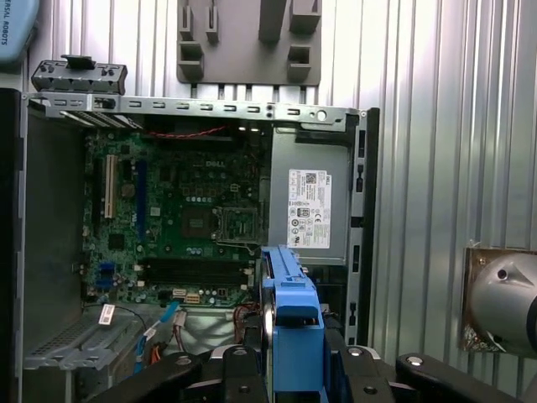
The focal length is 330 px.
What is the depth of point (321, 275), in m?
0.340
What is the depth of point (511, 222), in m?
0.505
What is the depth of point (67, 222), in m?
0.427
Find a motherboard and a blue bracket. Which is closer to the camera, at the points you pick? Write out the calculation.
Motherboard: at (172, 210), depth: about 46.6 cm
Blue bracket: at (299, 329), depth: about 13.4 cm
Depths: 13.4 < 46.6
Closer to the camera: blue bracket
